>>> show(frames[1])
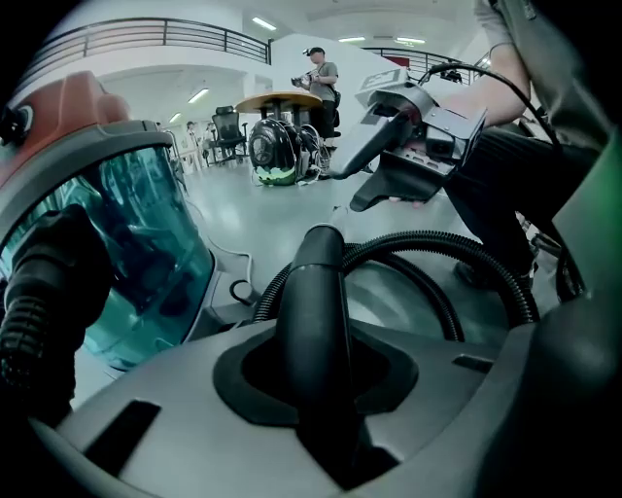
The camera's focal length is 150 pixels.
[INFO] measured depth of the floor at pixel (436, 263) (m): 0.368
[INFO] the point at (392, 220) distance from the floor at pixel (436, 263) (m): 0.262
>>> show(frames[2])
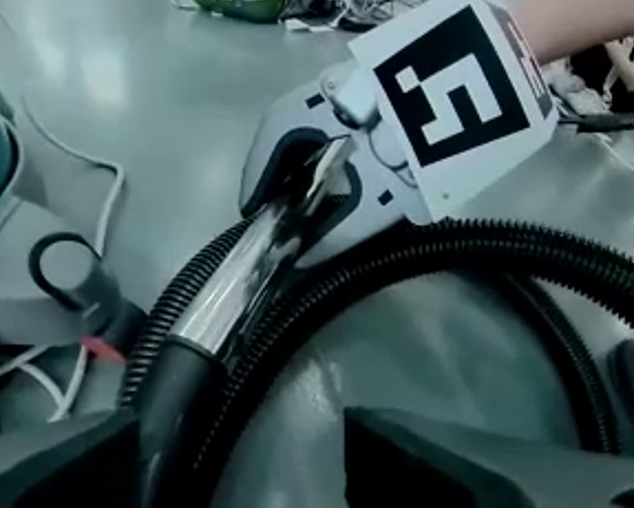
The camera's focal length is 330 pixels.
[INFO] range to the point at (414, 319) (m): 0.299
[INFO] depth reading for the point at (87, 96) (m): 0.394
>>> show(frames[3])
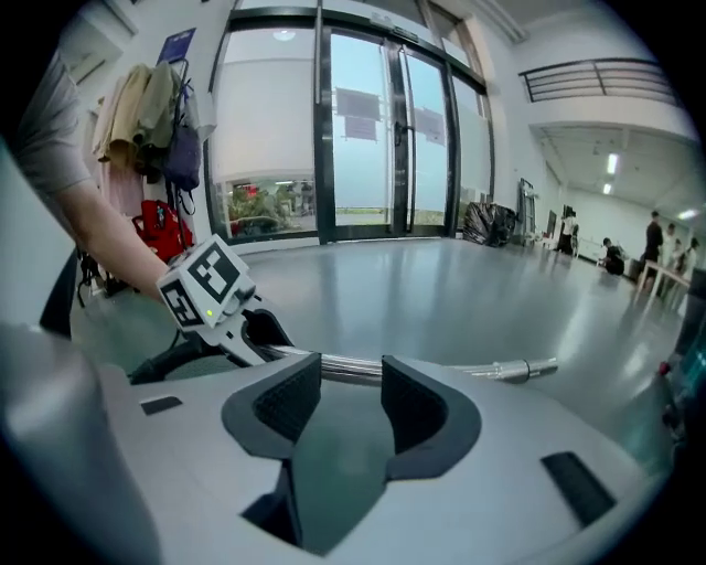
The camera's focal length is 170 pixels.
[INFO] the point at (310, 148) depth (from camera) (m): 1.194
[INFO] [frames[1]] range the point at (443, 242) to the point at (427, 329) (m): 0.174
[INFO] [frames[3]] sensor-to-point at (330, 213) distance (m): 1.441
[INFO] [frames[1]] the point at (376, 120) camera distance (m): 0.119
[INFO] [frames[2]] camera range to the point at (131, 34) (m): 0.577
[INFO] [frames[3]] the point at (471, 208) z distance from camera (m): 1.754
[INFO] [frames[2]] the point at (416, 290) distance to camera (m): 0.320
